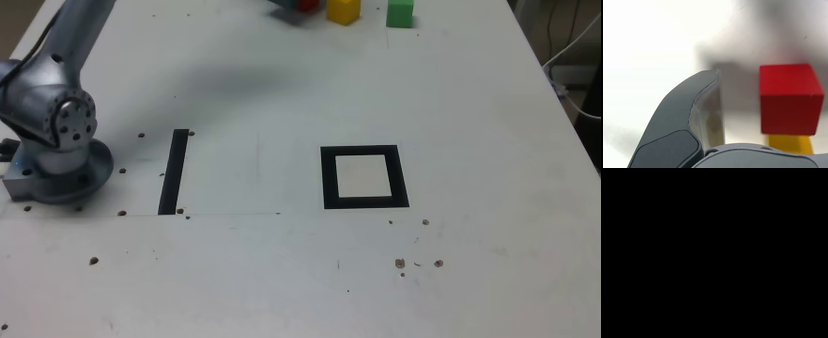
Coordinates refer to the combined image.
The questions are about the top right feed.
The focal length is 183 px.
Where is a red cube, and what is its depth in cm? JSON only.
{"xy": [790, 99], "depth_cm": 11.6}
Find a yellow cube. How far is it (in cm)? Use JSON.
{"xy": [790, 143], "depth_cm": 17.4}
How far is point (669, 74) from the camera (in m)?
0.173
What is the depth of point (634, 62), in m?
0.171
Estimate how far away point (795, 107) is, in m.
0.119
